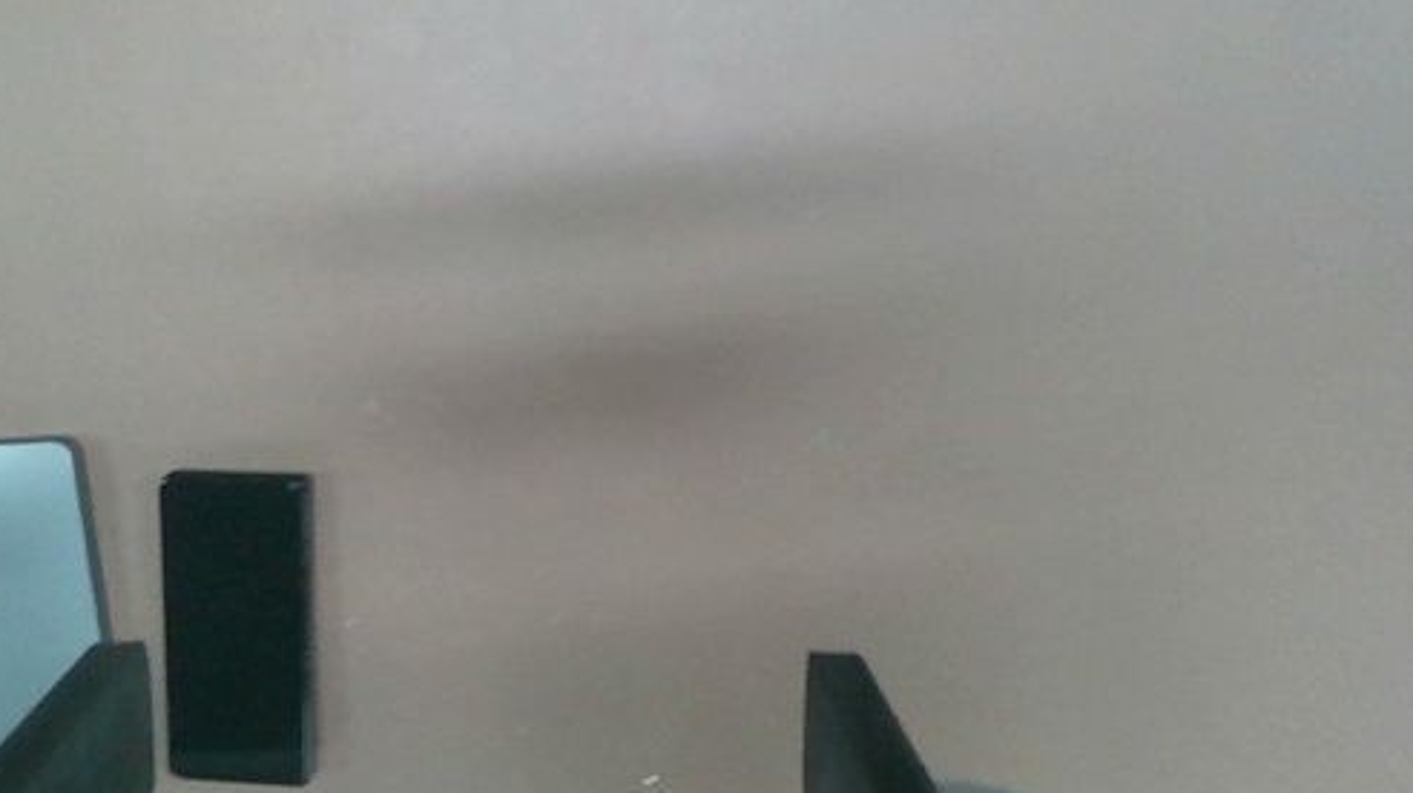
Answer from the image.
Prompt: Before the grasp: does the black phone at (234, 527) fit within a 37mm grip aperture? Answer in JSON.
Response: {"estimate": false}

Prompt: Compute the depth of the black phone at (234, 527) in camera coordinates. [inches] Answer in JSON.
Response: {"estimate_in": 20.7}

